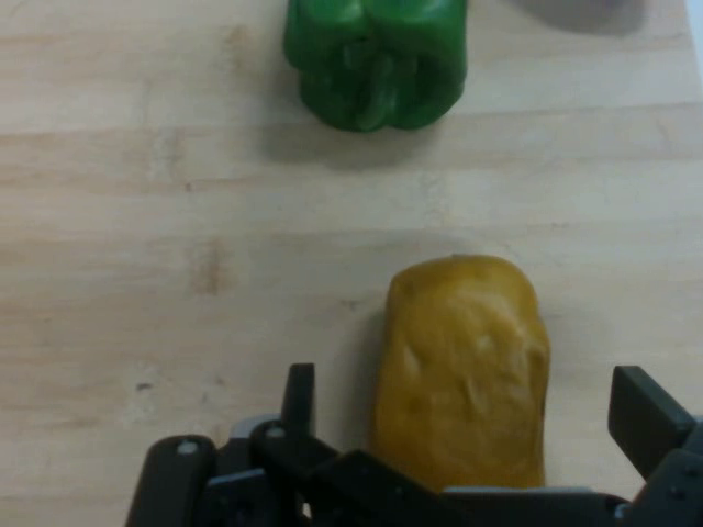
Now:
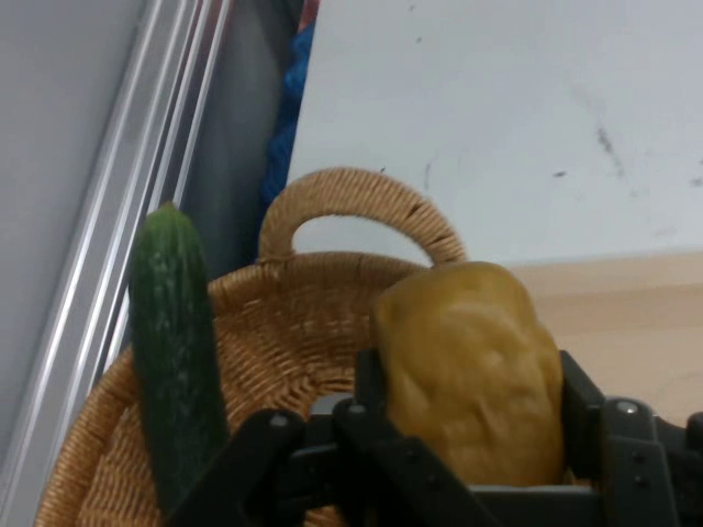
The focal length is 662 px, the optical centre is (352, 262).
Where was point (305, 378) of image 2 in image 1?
out of view
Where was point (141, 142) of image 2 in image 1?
out of view
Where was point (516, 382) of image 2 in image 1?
moved
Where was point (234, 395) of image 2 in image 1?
out of view
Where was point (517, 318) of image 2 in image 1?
moved
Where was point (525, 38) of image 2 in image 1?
out of view
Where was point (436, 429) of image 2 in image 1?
moved
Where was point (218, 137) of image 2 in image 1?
out of view
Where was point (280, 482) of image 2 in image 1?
on the gripper
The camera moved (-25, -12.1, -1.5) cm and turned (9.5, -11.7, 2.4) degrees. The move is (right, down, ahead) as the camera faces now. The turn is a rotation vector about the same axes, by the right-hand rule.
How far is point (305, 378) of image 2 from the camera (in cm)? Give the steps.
Same point in image 1: out of view, so can't triangulate
Depth ≈ 37.8 cm
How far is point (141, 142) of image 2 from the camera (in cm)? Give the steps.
Same point in image 1: out of view, so can't triangulate
Depth ≈ 58.7 cm
